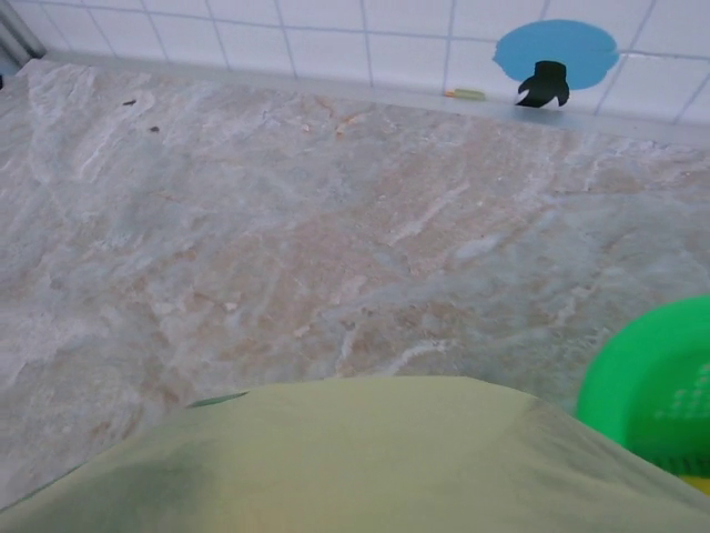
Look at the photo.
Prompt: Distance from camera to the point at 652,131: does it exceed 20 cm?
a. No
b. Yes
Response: b. Yes

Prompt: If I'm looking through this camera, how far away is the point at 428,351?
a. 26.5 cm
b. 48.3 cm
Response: a. 26.5 cm

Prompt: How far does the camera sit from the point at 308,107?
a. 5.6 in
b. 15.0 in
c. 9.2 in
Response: b. 15.0 in

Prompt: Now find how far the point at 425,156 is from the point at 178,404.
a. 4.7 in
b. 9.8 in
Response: b. 9.8 in

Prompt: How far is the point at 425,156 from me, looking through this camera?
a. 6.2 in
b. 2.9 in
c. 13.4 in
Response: c. 13.4 in

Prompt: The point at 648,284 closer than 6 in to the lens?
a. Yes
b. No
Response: b. No

